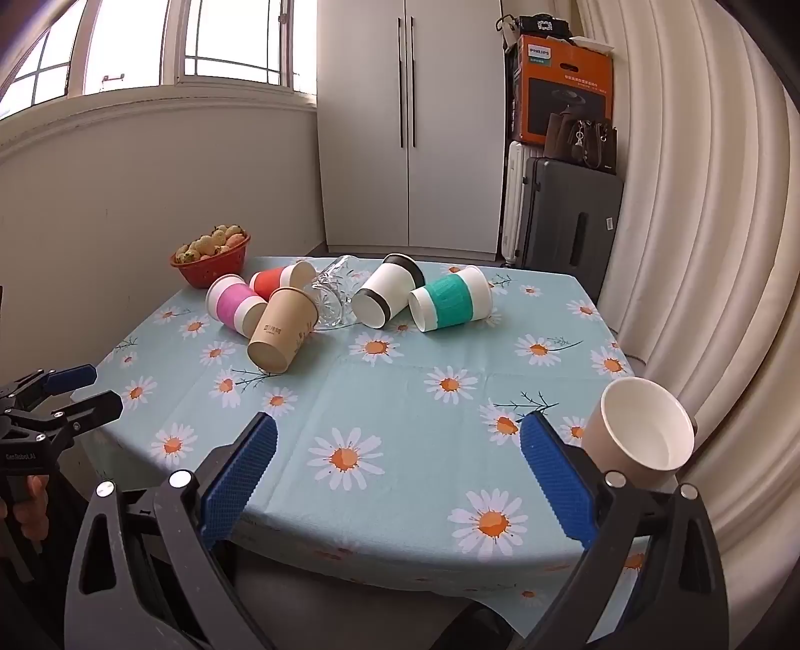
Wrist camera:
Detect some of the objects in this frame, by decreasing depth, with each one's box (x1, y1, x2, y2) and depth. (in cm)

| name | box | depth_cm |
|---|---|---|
| white wardrobe | [318, 0, 504, 259] | 127.0 |
| dark gray suitcase | [515, 158, 624, 302] | 97.3 |
| brown leather handbag | [544, 112, 616, 174] | 85.4 |
| red plastic basket | [170, 234, 250, 289] | 49.9 |
| red and white cup | [250, 260, 317, 300] | 41.7 |
| black and white cup | [351, 254, 425, 328] | 38.5 |
| clear glass cup | [311, 255, 370, 330] | 38.4 |
| red and white cup | [206, 274, 266, 340] | 37.1 |
| green and white cup | [409, 266, 492, 332] | 36.9 |
| brown paper cup | [248, 287, 318, 374] | 33.8 |

